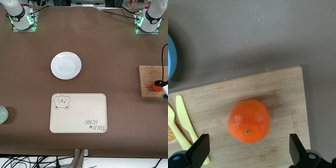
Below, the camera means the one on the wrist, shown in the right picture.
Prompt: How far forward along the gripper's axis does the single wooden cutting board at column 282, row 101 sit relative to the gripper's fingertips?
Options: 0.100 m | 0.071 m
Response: 0.100 m

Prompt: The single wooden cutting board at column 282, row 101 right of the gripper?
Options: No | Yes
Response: Yes

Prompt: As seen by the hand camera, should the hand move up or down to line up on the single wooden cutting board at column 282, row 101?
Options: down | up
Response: up

